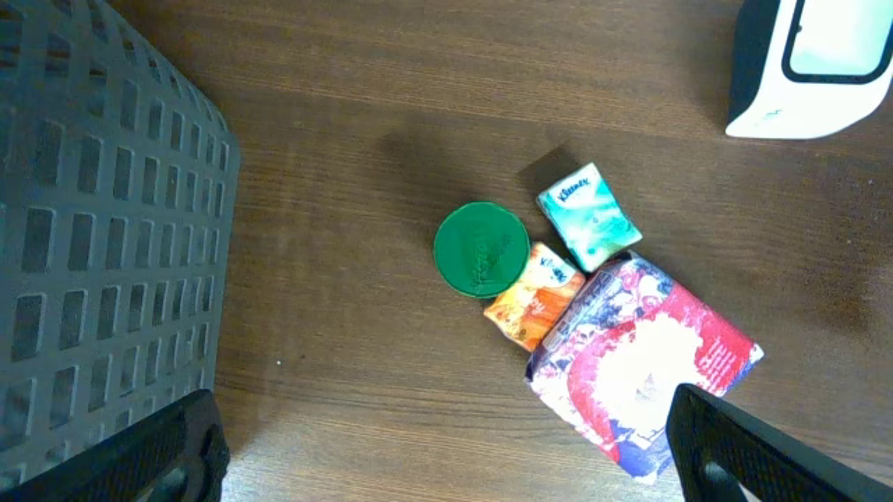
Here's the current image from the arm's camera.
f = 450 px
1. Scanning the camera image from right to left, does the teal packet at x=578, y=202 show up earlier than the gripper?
Yes.
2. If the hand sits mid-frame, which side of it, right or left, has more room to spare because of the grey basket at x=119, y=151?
Right.
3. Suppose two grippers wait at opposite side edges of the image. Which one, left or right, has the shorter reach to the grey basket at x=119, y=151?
Left.
